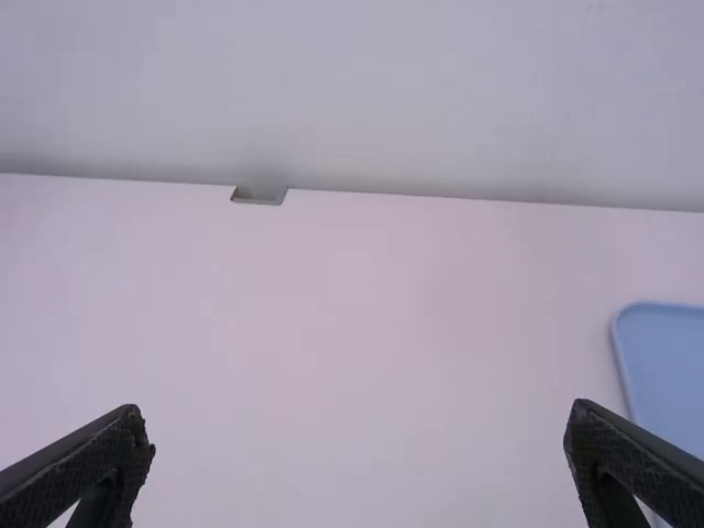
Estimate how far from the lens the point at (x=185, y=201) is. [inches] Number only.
20.0
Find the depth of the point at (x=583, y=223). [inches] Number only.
17.6
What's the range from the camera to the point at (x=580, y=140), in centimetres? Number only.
43.9
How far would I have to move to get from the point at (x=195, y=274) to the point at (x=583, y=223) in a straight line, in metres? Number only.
0.402
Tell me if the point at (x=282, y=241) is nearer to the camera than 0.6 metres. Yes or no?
Yes.
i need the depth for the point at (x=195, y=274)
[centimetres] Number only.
43.0
